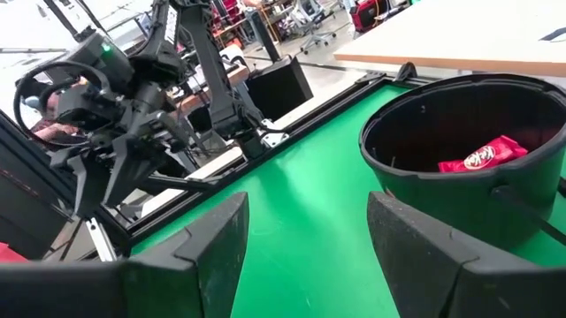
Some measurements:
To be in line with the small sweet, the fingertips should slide 23 centimetres right.
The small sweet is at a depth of 32 centimetres.
